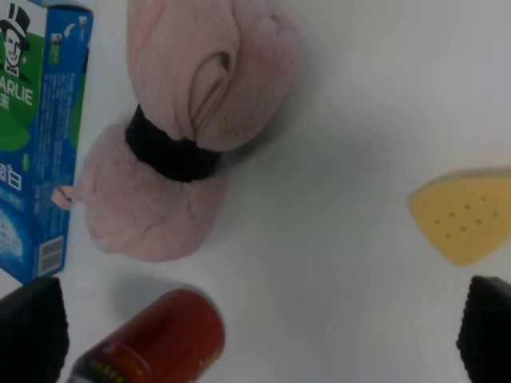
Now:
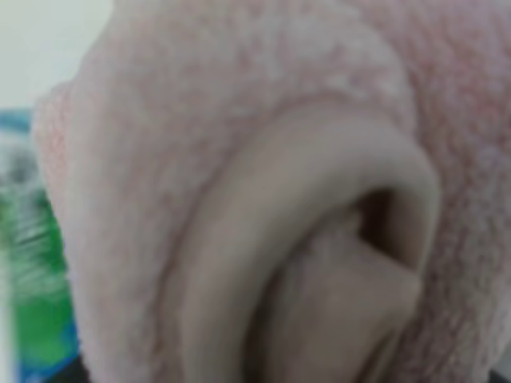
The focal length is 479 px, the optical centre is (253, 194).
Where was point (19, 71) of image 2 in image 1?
out of view
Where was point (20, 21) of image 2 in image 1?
out of view
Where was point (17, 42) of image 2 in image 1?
out of view
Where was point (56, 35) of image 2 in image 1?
out of view
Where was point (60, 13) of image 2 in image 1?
out of view
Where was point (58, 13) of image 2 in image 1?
out of view
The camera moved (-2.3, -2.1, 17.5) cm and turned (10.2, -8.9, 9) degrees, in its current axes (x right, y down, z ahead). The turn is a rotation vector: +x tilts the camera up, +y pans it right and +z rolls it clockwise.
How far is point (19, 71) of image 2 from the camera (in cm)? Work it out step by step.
Same point in image 1: out of view, so can't triangulate
Depth ≈ 25.0 cm
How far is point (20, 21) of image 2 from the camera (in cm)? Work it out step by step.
Same point in image 1: out of view, so can't triangulate
Depth ≈ 23.9 cm
